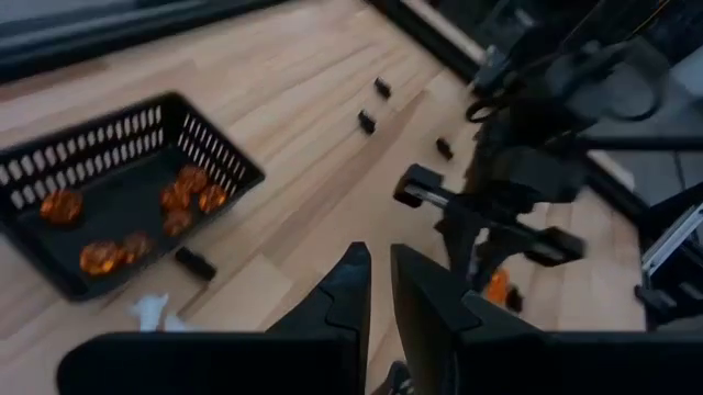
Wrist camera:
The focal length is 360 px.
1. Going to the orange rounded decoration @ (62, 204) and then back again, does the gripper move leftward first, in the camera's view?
yes
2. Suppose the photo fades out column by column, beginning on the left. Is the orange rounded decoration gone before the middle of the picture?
yes
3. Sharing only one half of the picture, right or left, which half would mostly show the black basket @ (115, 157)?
left
